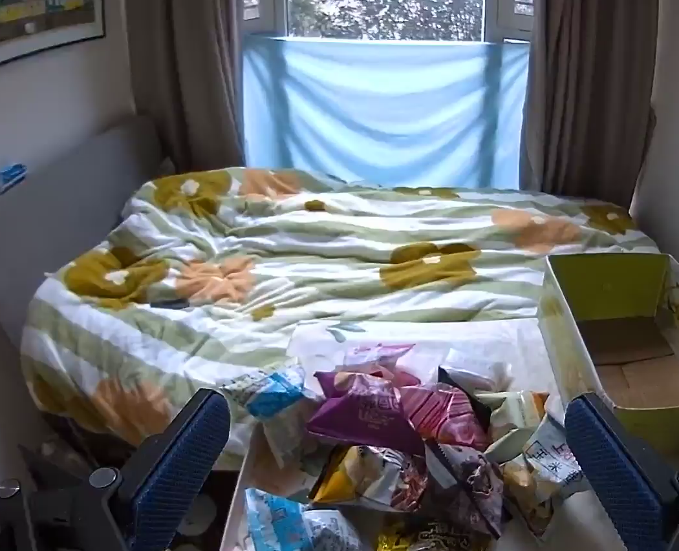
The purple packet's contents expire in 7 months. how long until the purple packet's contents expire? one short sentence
They expire in 7 months.
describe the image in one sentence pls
A gripper's two fingers are over a pile of colourful snack packets in a box, with an open green box to the right and a bed by a window behind.
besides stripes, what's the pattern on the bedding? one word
Floral
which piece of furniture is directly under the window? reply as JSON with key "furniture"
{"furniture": "bed"}
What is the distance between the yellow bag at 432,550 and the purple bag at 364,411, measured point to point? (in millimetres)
179 mm
